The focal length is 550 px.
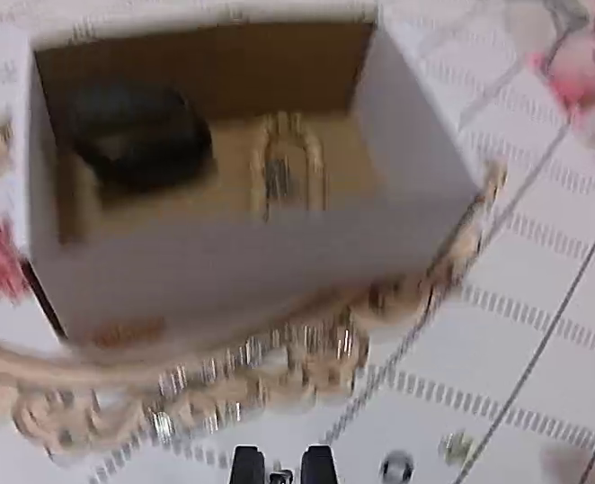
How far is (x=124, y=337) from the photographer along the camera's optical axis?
0.747ft

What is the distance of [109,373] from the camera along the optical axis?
8.58 inches

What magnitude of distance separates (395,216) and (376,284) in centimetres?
6.0

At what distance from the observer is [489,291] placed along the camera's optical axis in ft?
0.902

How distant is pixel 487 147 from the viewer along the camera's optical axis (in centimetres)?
33.5

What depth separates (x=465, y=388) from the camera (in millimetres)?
243

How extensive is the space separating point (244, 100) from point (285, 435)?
17.6 centimetres

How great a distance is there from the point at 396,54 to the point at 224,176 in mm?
108

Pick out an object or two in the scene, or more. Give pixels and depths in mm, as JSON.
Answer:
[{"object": "earring", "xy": [457, 446], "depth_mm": 227}, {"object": "open white cardboard box", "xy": [246, 246], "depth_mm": 200}]

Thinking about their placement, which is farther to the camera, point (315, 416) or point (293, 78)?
point (293, 78)

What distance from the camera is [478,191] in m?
0.215

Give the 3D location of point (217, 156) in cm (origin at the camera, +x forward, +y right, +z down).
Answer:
(28.8, -4.2, -4.5)

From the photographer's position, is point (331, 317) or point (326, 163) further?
point (326, 163)

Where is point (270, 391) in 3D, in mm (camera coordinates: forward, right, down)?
(227, -11, 63)

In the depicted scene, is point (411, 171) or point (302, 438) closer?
point (302, 438)

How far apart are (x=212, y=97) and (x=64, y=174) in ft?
0.285

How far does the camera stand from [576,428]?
242 millimetres

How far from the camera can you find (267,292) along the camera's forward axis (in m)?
0.239
